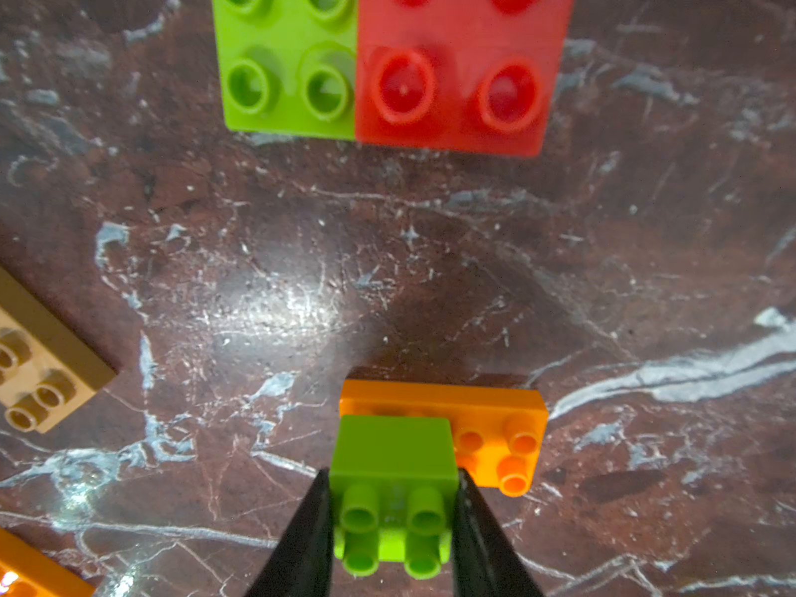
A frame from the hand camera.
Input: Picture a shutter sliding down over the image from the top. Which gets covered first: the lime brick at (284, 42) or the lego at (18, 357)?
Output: the lime brick
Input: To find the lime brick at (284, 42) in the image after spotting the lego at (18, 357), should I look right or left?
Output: right
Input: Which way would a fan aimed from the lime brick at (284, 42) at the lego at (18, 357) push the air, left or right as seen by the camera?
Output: left
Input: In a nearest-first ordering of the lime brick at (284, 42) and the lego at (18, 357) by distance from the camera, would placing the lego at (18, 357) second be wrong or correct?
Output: correct
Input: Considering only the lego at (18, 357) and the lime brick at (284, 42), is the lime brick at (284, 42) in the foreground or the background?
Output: the foreground
